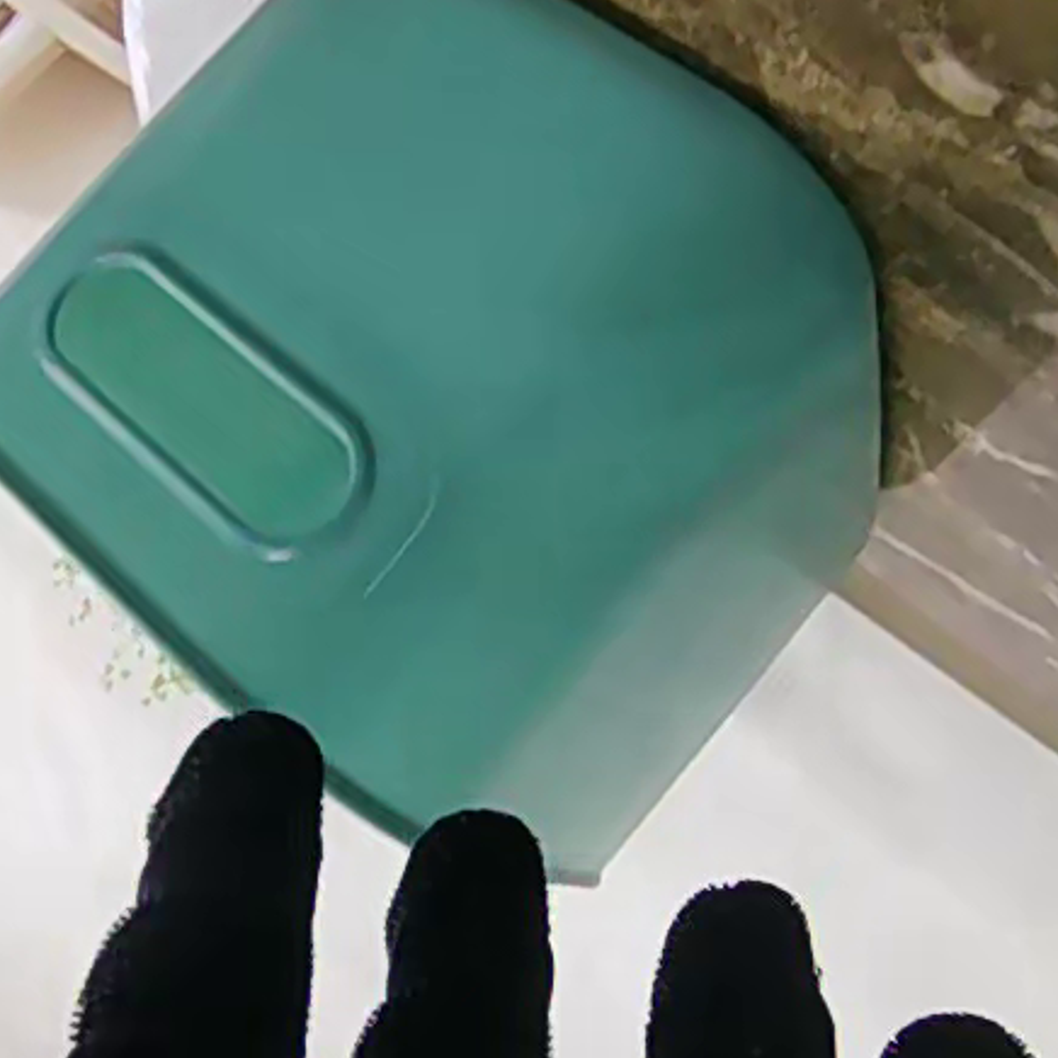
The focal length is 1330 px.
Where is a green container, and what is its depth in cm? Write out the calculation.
Location: (447, 399)
Edge pixels: (201, 690), (700, 73)
Size in pixels = sqrt((700 - 201)^2 + (690 - 73)^2) = 794 px
Real size ≈ 14.7 cm
Depth = focal length * real size / size in pixels = 1330 * 14.7 / 794 = 24.6 cm
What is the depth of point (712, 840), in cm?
58.1
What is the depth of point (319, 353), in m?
0.247
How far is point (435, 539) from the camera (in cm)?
24.1
